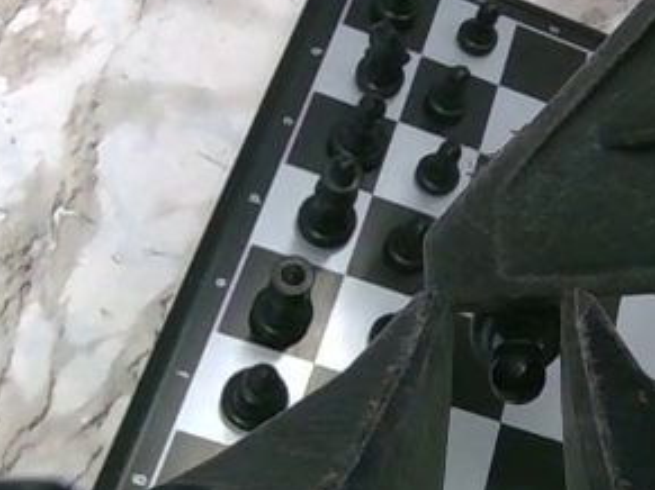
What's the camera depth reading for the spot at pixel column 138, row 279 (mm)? around 340mm
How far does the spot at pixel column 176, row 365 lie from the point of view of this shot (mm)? around 314mm
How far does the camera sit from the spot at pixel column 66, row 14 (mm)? around 374mm
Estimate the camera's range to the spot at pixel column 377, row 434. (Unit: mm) around 92mm
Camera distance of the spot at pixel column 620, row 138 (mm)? around 143mm
